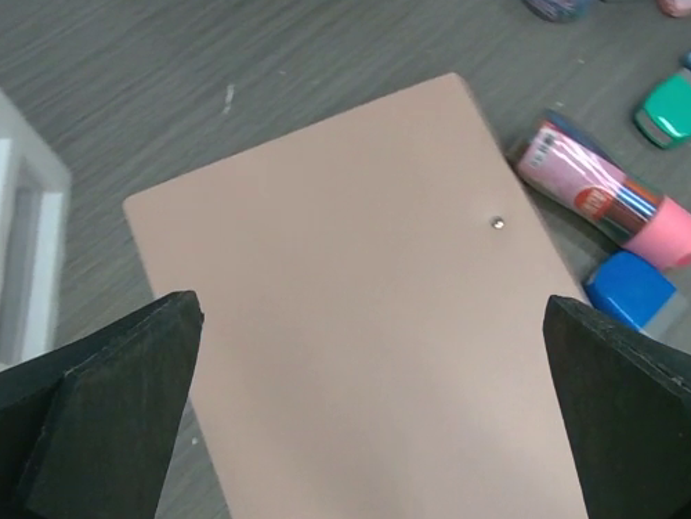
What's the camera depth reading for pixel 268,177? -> 38.5 cm
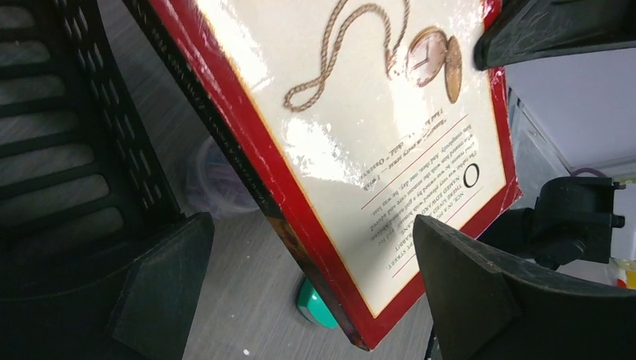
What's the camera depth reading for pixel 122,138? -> 20.6 cm
